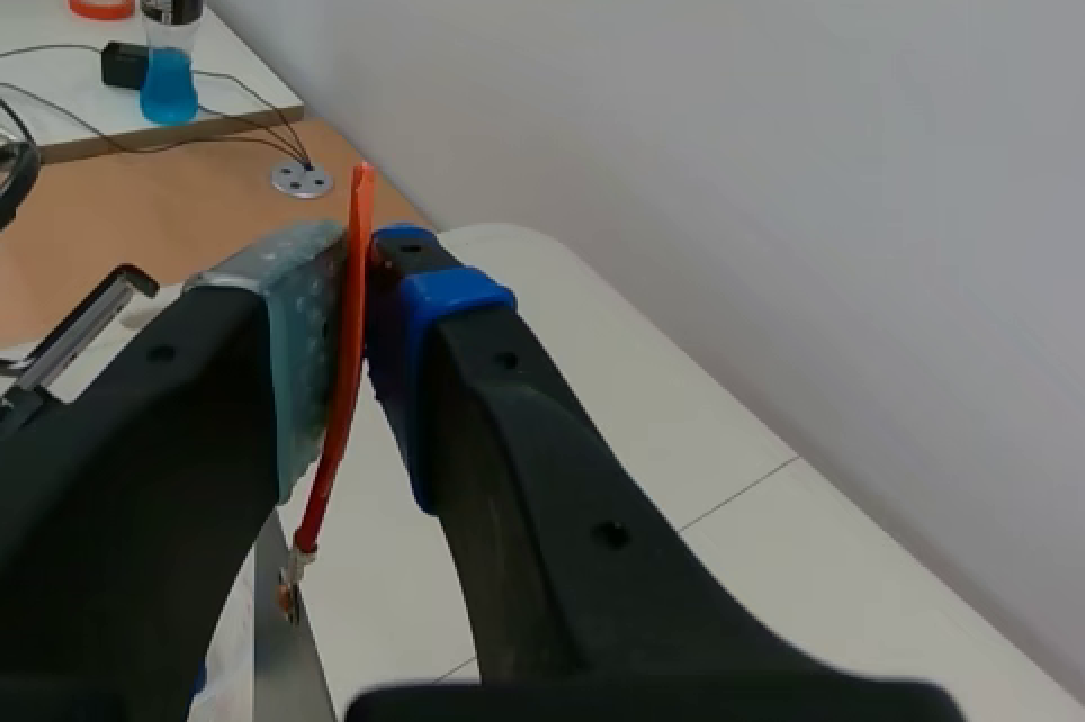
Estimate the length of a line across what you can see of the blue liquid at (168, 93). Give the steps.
Real size ≈ 9.2 cm
Opposite edges: (168, 48), (168, 124)
Apparent size = 124 - 48 = 76 px
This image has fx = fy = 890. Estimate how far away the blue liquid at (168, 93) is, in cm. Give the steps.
Distance = focal length * real size / apparent size = 890 * 9.2 / 76 = 107.7 cm
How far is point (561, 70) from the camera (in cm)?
82.6
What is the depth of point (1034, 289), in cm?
55.2
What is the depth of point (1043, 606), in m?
0.59
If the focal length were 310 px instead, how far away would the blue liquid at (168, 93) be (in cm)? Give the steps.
Distance = focal length * real size / apparent size = 310 * 9.2 / 76 = 37.5 cm
